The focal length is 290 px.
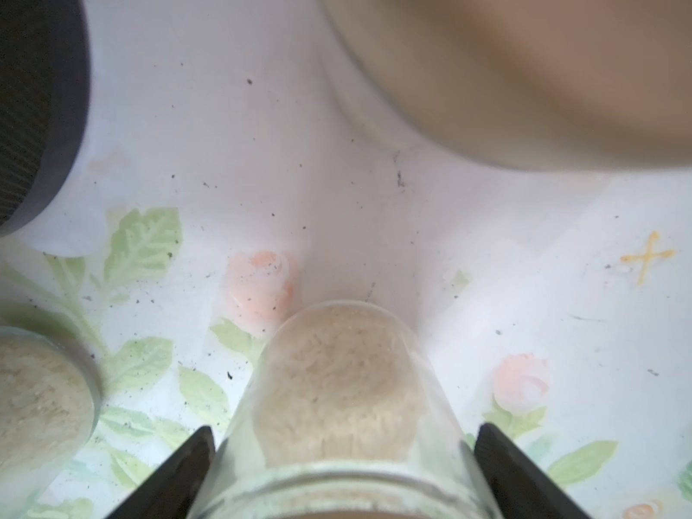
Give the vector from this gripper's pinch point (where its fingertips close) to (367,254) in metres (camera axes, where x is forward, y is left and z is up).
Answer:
(0.054, -0.011, 0.056)

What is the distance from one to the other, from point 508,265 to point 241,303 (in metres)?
0.141

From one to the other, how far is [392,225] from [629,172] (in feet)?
0.363

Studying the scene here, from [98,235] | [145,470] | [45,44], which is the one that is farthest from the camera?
[145,470]

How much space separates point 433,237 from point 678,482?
27.0cm

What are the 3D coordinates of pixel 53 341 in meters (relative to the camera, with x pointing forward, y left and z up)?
(0.160, 0.163, -0.043)

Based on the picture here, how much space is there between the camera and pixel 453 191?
13.8 centimetres

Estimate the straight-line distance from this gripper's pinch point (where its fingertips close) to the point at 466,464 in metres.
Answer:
0.037

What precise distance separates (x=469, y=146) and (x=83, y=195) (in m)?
0.178

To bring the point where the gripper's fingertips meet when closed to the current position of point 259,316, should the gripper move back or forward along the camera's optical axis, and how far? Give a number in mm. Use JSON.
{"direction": "forward", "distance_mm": 64}

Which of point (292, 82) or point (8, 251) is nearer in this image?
point (292, 82)

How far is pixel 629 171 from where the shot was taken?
136mm

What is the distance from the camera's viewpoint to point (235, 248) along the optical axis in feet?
0.477

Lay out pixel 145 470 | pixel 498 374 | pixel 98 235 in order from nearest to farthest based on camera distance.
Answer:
pixel 98 235 < pixel 498 374 < pixel 145 470

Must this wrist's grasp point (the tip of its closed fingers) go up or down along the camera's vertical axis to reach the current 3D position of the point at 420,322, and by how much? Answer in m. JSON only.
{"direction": "up", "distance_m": 0.021}

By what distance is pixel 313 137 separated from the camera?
0.425 feet

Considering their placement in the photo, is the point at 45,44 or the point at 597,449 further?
the point at 597,449

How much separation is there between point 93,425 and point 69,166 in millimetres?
132

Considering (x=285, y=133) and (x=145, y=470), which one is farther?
(x=145, y=470)

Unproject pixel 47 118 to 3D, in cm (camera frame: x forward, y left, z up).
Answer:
(11.5, 11.6, 5.1)

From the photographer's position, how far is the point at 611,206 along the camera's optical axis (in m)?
0.141

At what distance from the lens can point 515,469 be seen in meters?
0.072

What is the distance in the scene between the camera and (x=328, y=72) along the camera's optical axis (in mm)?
122

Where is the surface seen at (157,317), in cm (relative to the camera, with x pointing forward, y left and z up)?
(15.7, 10.3, -3.0)

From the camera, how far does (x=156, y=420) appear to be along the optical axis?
18.0cm

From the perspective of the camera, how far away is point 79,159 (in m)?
0.131

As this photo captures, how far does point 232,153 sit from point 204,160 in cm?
1.3
